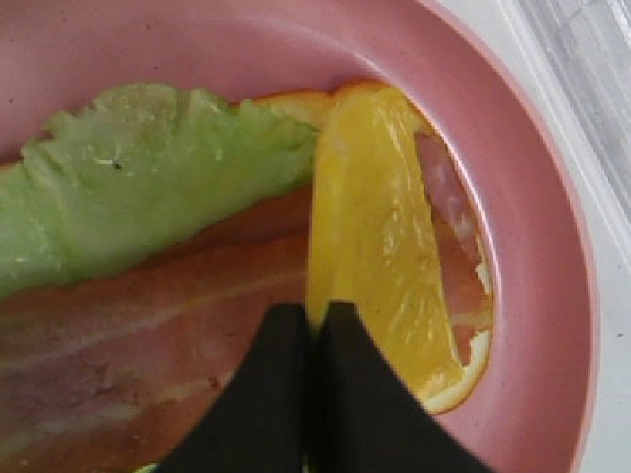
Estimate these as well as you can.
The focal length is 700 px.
Operator: whats closer to the camera the spot at column 221, row 88 or the meat @ column 109, row 357
A. the spot at column 221, row 88
B. the meat @ column 109, row 357
Robot: B.
Operator: whats closer to the camera the lettuce @ column 124, row 194 or the spot at column 586, row 10
A. the spot at column 586, row 10
B. the lettuce @ column 124, row 194
Robot: B.
Operator: whats closer to the camera the spot at column 200, row 442 or the spot at column 51, row 135
A. the spot at column 200, row 442
B. the spot at column 51, row 135
Robot: A.
Operator: whats closer to the camera the spot at column 199, row 218 or the spot at column 302, row 417
A. the spot at column 302, row 417
B. the spot at column 199, row 218
Robot: A.
